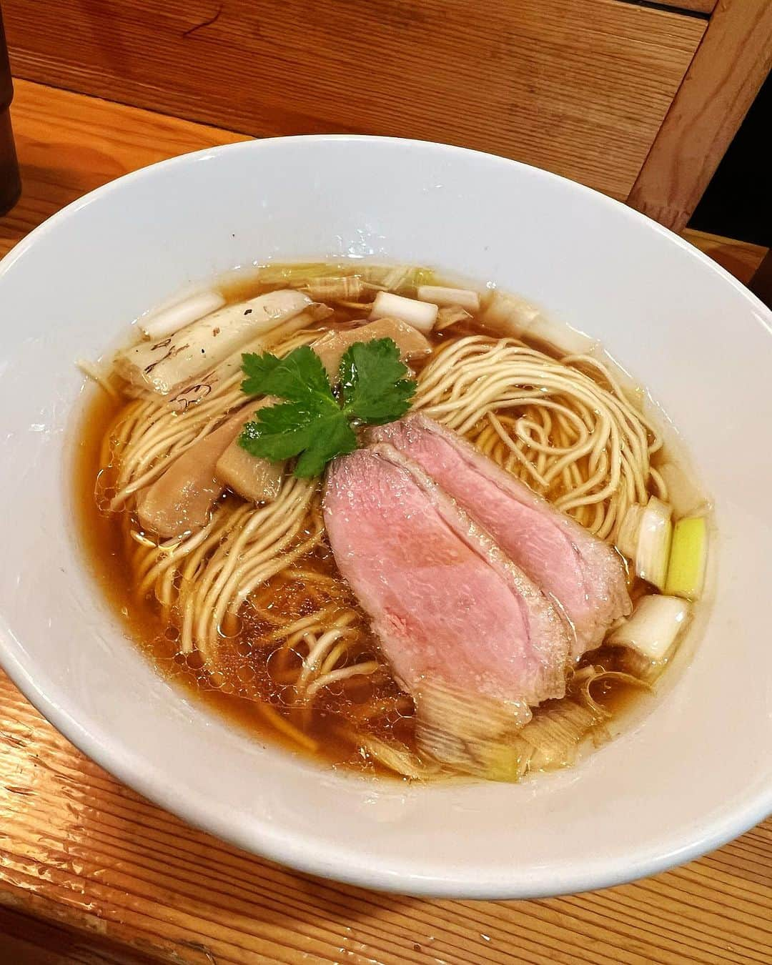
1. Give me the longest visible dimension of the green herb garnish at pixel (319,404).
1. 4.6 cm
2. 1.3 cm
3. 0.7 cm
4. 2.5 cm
1
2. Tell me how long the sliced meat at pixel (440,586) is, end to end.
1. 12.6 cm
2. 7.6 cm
2
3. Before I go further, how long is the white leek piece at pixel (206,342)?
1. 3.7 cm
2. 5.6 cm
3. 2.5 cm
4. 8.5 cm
2
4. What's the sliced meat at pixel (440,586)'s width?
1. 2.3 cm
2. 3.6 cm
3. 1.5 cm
2
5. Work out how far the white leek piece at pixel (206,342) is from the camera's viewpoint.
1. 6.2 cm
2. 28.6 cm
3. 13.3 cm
2
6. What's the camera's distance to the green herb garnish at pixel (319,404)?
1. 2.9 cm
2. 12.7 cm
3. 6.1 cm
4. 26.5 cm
4
